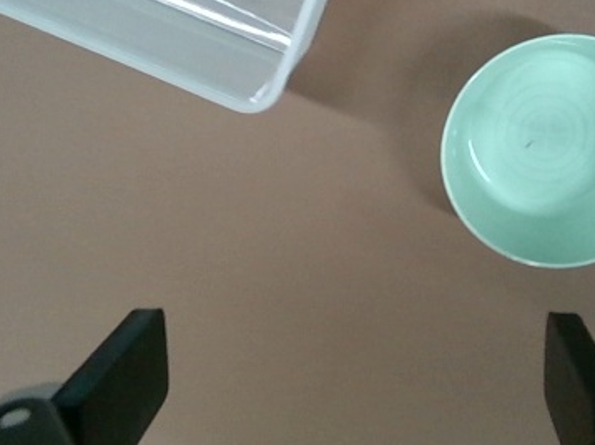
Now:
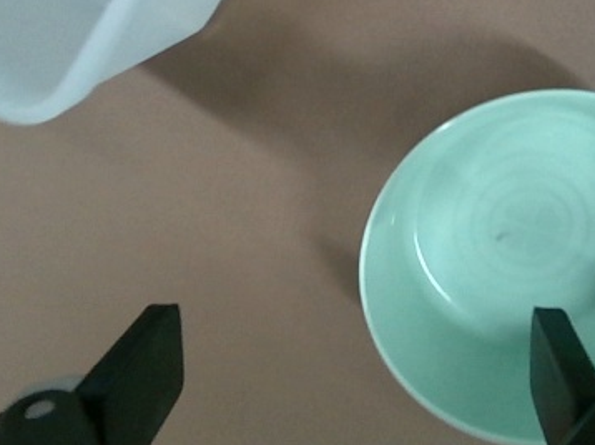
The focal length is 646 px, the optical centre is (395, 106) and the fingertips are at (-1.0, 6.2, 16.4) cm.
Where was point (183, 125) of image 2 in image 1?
[306, 115]
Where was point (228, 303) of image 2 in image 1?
[361, 225]
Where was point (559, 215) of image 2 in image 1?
[564, 122]
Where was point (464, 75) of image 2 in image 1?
[482, 42]
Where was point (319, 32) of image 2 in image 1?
[382, 36]
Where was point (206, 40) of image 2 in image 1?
[311, 56]
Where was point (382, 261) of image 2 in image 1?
[455, 173]
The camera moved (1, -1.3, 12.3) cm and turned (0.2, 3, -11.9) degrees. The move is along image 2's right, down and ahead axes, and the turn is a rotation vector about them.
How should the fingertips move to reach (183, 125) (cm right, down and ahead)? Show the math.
Match in image 1: (306, 115)
Lens distortion: small
Corrected for the turn = (306, 115) rotated by (-0.2, -3, 11.9) degrees = (271, 95)
Disparity in x = 271 - 183 = 88 px
Pixels from centre = 271 - 395 = -124 px
Depth = (focal length * move right - pixels from centre * move ahead) / disparity = (646 * 1 - (-124) * 12.3) / 88 = (646 - (-1525.2)) / 88 = 2171.2 / 88 = 24.7 cm
Right of the camera = (x - centre x) * depth / focal length = (183 - 395) * 24.7 / 646 = -8.1 cm
Down from the camera = (y - centre y) * depth / focal length = (125 - 106) * 24.7 / 646 = 0.7 cm
Offset = (right, down, depth) - fingertips = (-8.1, 0.7, 24.7) - (-1.0, 6.2, 16.4) = (-7.1, -5.5, 8.3) cm
Between the fingers? no
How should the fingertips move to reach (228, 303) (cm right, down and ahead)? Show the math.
Match in image 1: (361, 225)
Lens distortion: small
Corrected for the turn = (361, 225) rotated by (-0.2, -3, 11.9) degrees = (303, 215)
Disparity in y = 215 - 303 = -88 px
Pixels from centre = 215 - 106 = 109 px
Depth = (focal length * move down - pixels from centre * move ahead) / disparity = (646 * (-1.3) - 109 * 12.3) / (-88) = (-839.8 - 1340.7) / (-88) = -2180.5 / (-88) = 24.8 cm
Right of the camera = (x - centre x) * depth / focal length = (228 - 395) * 24.8 / 646 = -6.4 cm
Down from the camera = (y - centre y) * depth / focal length = (303 - 106) * 24.8 / 646 = 7.6 cm
Offset = (right, down, depth) - fingertips = (-6.4, 7.6, 24.8) - (-1.0, 6.2, 16.4) = (-5.4, 1.4, 8.4) cm
Between the fingers? no
